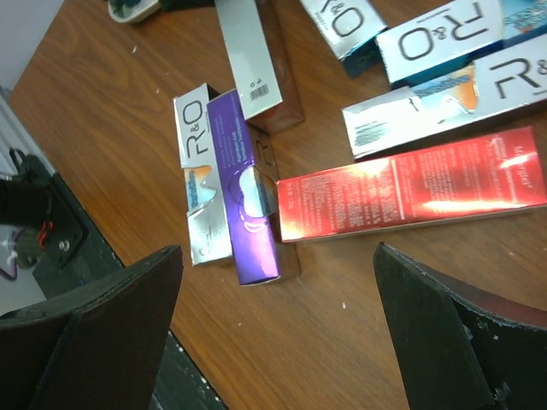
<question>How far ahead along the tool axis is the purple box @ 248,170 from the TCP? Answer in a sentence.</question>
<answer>The remaining forward travel before the fingers are even with the purple box @ 248,170 is 14.4 centimetres.</answer>
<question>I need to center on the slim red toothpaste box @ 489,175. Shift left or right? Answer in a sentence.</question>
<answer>The slim red toothpaste box @ 489,175 lies to the gripper's right.</answer>
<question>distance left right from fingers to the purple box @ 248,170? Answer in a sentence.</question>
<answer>I need to move sideways to line up with the purple box @ 248,170, and the move is 2.8 centimetres to the left.</answer>
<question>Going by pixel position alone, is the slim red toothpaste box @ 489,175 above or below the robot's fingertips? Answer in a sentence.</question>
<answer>In the photo, the slim red toothpaste box @ 489,175 is above the robot's fingertips.</answer>
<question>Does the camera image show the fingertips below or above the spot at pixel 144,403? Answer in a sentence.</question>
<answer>The fingertips appear above the spot at pixel 144,403 in the camera image.</answer>
